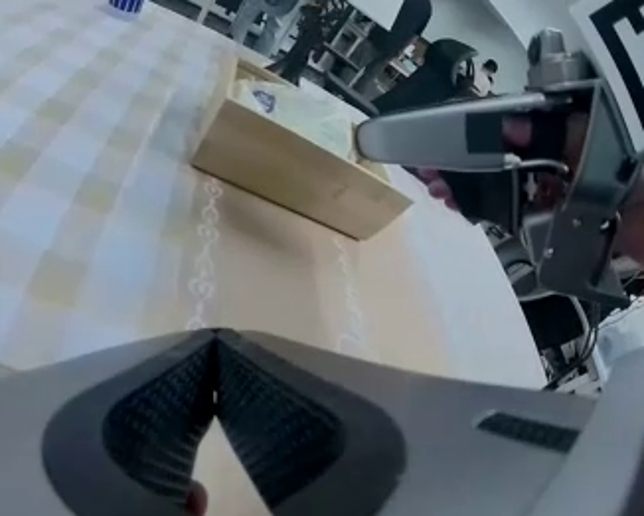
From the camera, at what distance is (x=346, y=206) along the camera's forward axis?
324mm

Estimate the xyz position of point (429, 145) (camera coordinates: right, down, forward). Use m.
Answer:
(0.059, -0.056, 0.155)

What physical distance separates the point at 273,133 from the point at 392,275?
23.7 centimetres

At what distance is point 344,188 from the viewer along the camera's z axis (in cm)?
30.1

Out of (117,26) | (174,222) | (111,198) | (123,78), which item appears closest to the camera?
(111,198)

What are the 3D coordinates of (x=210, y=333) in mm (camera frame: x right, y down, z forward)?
(-39, 29, 106)

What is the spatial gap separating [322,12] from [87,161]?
0.46 m

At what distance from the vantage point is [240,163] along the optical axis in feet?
0.84

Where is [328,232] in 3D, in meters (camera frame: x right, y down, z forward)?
(0.008, -0.029, 0.348)

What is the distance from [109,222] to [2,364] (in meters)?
0.11

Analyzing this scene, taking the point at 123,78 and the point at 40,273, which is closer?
the point at 40,273

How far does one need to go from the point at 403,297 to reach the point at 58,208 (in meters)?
0.37

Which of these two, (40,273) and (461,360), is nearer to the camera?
(40,273)

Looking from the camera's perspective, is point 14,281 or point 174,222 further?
point 174,222

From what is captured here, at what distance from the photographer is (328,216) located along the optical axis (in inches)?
13.14

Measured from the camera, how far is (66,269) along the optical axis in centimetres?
13.7

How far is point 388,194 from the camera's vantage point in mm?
317

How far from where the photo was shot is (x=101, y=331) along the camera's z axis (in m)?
0.14

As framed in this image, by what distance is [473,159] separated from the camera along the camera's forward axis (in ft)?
0.47

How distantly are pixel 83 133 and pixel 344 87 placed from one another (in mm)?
917

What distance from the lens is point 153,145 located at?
0.23 meters

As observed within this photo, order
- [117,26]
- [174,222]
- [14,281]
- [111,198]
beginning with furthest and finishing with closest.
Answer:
1. [117,26]
2. [174,222]
3. [111,198]
4. [14,281]

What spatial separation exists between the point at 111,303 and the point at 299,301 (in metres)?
0.15
